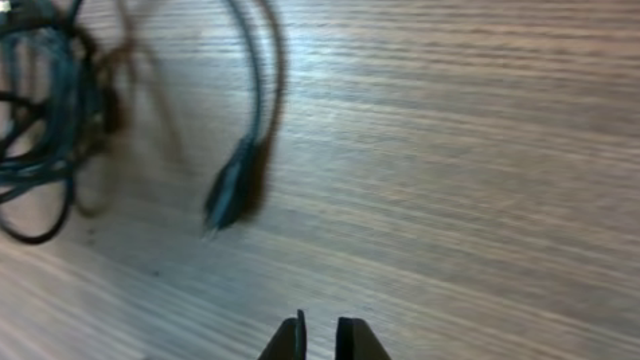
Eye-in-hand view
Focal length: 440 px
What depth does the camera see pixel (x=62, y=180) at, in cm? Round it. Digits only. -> 27
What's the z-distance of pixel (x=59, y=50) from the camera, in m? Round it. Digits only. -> 0.25
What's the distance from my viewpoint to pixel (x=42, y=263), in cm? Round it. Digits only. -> 30
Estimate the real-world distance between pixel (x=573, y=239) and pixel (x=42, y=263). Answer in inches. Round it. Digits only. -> 13
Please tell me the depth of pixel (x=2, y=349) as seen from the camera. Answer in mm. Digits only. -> 349
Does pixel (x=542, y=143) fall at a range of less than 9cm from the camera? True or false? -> False
